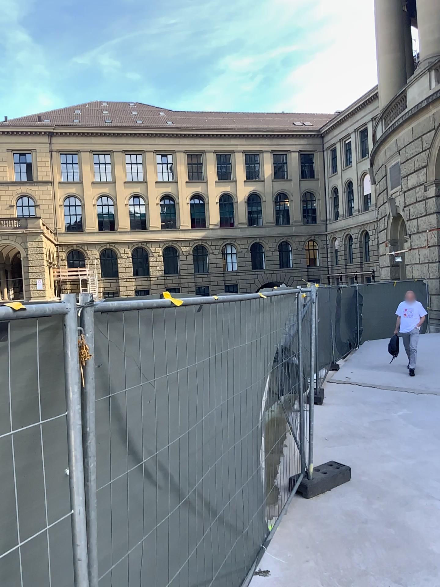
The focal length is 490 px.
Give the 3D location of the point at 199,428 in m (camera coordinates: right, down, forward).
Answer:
(-0.12, 0.88, 3.04)

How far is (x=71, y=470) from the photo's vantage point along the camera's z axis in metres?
1.47

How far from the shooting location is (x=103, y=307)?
1.67 meters

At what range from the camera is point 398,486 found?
4582 millimetres

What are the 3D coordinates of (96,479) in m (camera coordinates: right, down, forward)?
(-0.49, 0.77, 1.95)

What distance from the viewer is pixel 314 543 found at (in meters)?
3.71

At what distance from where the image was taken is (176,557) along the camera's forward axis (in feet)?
8.46

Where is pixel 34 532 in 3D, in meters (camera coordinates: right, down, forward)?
(-0.65, 0.86, 1.71)

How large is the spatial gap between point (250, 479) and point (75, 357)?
8.55ft

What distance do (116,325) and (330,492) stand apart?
11.6 feet

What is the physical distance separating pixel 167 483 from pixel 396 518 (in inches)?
103

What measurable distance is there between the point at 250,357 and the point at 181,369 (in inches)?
56.7

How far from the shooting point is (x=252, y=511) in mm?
3588

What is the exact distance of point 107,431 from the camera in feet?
6.58

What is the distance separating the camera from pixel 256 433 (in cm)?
405

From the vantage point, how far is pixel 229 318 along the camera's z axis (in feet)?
9.68

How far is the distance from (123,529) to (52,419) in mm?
494
